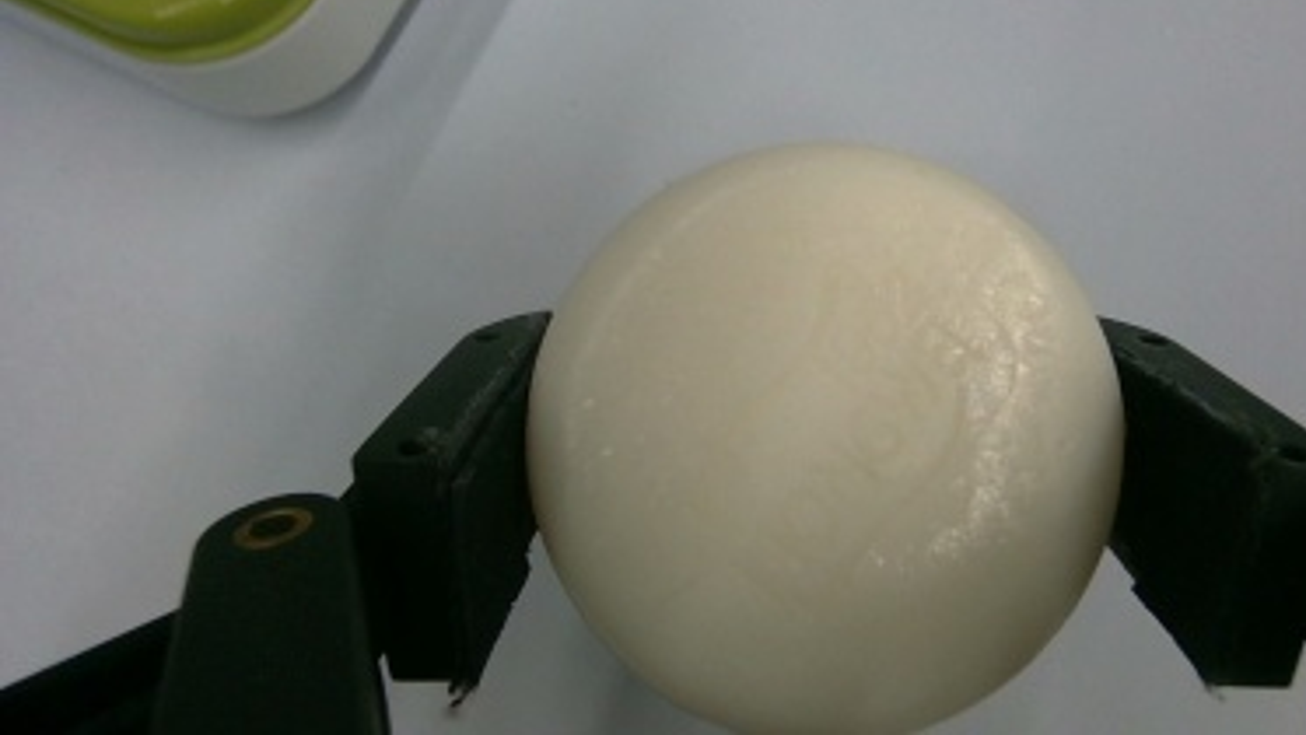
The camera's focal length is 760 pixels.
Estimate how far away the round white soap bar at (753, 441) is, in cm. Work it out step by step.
Physical size: about 6.0 cm
Edge pixels: (530, 441), (1122, 441)
Size in the image = 1122 - 530 = 592 px
Depth = focal length * physical size / size in the image = 760 * 6.0 / 592 = 7.7 cm
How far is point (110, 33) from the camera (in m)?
0.117
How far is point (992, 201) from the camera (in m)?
0.081
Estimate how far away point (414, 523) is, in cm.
6.6
